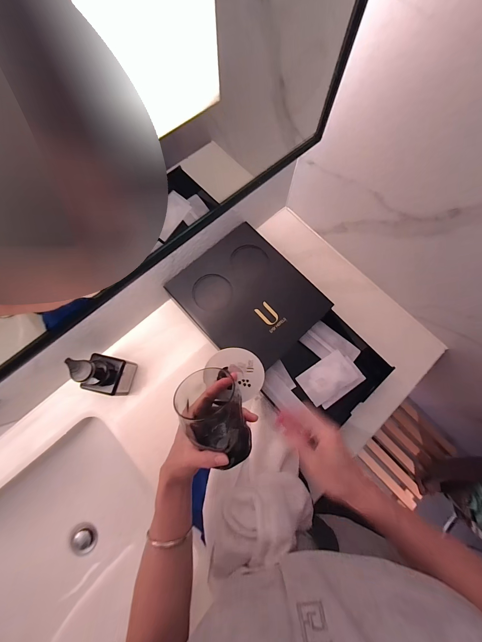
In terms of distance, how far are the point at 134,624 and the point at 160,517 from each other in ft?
0.331

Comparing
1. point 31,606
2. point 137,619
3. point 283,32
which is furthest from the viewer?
point 31,606

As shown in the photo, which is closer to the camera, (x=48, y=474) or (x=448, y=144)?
(x=448, y=144)

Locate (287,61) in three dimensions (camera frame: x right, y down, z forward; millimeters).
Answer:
(75, -424, 420)

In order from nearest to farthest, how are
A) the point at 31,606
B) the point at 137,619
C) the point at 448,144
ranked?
the point at 137,619
the point at 448,144
the point at 31,606

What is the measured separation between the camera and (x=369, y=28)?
0.311 meters

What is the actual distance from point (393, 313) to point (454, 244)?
0.675ft

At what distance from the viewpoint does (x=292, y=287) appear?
0.528m

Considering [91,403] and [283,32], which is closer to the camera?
[283,32]

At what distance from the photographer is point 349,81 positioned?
36.6 cm

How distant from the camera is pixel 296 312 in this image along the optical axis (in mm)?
527

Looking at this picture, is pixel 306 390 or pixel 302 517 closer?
pixel 302 517

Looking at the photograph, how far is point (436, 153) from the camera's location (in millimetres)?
349

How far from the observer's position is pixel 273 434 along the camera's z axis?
481 mm

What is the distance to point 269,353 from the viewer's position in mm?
524

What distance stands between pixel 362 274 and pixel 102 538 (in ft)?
2.864

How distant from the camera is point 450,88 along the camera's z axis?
297 mm

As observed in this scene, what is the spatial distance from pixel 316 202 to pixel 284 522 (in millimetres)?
598

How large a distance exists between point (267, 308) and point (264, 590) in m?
0.388

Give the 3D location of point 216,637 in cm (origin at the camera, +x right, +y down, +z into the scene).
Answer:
(-2.1, 27.1, 22.1)

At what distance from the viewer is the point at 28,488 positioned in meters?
0.526

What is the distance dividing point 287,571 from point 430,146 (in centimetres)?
53.1

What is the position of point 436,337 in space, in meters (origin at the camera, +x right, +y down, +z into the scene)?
(0.436, 0.036, 0.575)
